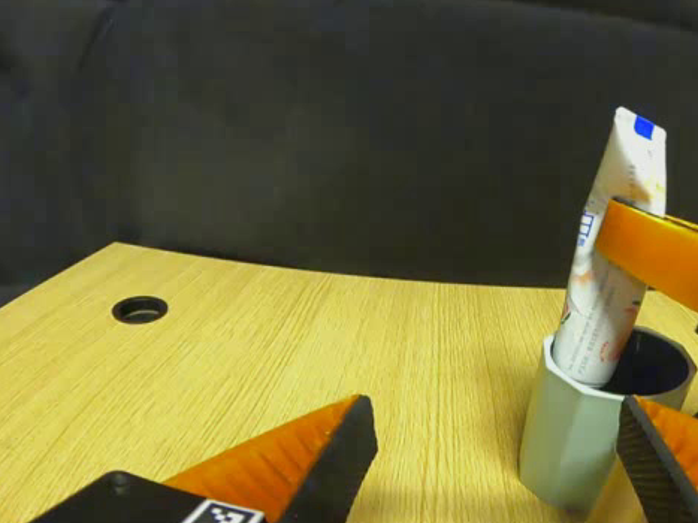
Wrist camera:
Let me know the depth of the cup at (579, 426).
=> The cup at (579, 426) sits about 8in away.
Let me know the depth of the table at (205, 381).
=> The table at (205, 381) sits about 14in away.
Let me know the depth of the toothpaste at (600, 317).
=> The toothpaste at (600, 317) sits about 7in away.
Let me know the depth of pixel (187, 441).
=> Pixel (187, 441) sits about 11in away.
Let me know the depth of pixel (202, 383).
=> Pixel (202, 383) sits about 14in away.
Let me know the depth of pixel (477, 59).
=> Pixel (477, 59) sits about 15in away.
